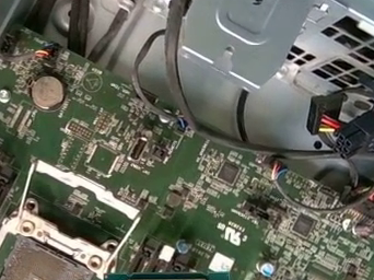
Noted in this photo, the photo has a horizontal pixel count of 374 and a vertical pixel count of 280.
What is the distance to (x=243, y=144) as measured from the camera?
0.892 feet

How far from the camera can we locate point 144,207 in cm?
26.7

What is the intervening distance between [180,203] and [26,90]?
0.119m

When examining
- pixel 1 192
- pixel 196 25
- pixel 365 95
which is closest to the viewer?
pixel 196 25

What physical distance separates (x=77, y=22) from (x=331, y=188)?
19.5cm

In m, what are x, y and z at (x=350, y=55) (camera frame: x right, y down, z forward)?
(0.088, -0.046, 0.248)

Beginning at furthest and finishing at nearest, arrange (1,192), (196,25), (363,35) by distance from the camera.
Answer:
(1,192), (363,35), (196,25)

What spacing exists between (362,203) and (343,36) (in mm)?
110

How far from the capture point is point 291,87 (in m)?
0.302

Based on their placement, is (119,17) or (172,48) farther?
(119,17)

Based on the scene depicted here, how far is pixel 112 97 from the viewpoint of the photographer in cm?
26.8

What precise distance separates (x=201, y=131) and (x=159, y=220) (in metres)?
0.061

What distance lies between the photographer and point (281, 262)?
279mm

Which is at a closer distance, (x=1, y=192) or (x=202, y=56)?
(x=202, y=56)

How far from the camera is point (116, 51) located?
0.285 metres

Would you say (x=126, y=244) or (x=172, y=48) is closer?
(x=172, y=48)

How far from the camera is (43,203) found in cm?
25.7

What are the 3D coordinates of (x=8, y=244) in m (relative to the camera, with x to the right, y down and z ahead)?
(-0.110, 0.064, 0.252)

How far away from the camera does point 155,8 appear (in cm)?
28.8

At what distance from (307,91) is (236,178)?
0.081 m

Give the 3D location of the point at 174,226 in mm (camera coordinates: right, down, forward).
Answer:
(-8, 54, 269)

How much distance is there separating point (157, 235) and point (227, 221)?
0.045m

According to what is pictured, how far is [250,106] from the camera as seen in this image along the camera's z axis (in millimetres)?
296
